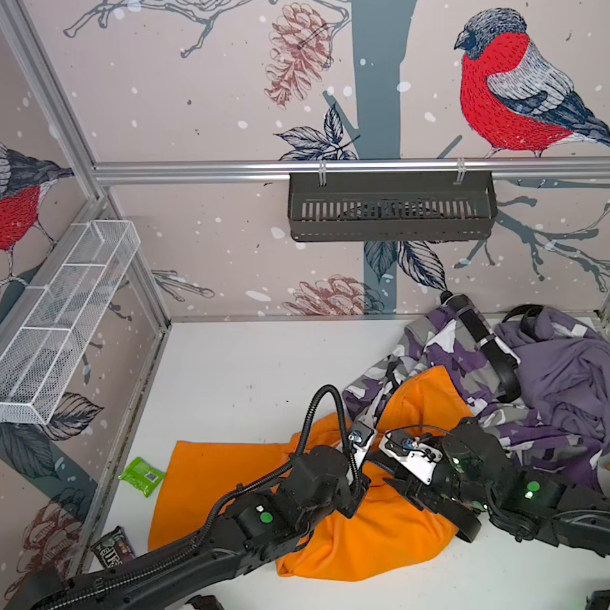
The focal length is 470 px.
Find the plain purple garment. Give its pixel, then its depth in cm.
(575, 382), 101.3 cm
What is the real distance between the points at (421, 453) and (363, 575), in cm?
27.4
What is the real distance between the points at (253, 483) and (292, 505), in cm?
6.3
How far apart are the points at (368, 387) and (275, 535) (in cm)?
54.1
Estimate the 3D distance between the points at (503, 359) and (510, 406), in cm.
10.1
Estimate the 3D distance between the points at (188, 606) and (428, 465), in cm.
38.6
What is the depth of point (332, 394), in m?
0.632
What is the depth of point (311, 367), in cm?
111.8
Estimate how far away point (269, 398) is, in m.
1.071
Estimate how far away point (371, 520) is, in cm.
81.4
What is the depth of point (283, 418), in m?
1.066
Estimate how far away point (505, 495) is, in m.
0.604
